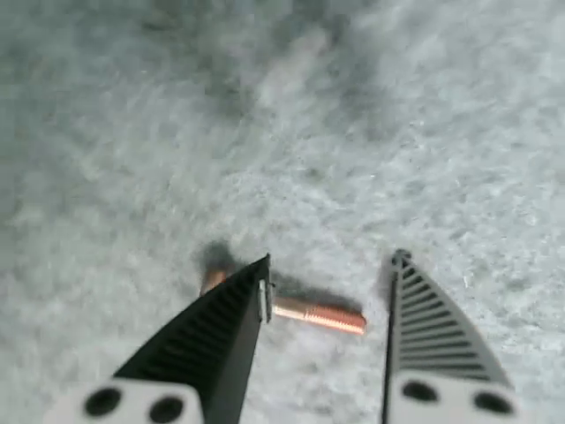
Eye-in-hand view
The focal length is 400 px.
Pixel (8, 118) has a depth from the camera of 14.6 centimetres.
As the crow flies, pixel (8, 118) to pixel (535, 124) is 21.1 centimetres.
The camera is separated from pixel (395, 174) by 17.1 centimetres.
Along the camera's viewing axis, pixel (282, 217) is 17.1 centimetres out.
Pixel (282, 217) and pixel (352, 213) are 3.1 centimetres apart.
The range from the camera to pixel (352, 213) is 17.4 centimetres.
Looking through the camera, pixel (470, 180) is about 17.6 centimetres away.
